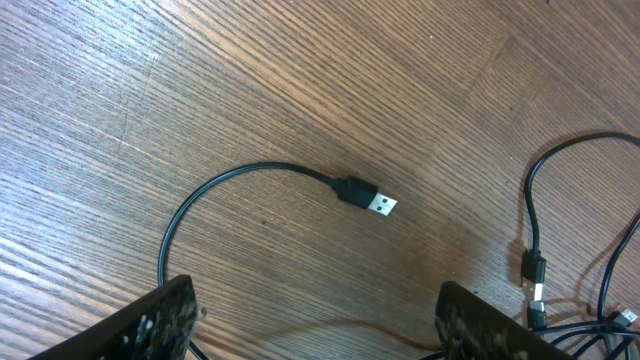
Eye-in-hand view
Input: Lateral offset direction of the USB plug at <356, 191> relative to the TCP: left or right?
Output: right
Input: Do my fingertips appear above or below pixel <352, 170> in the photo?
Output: below
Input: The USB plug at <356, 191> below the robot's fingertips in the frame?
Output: no
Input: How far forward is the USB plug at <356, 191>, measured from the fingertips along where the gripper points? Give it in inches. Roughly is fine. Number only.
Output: 3
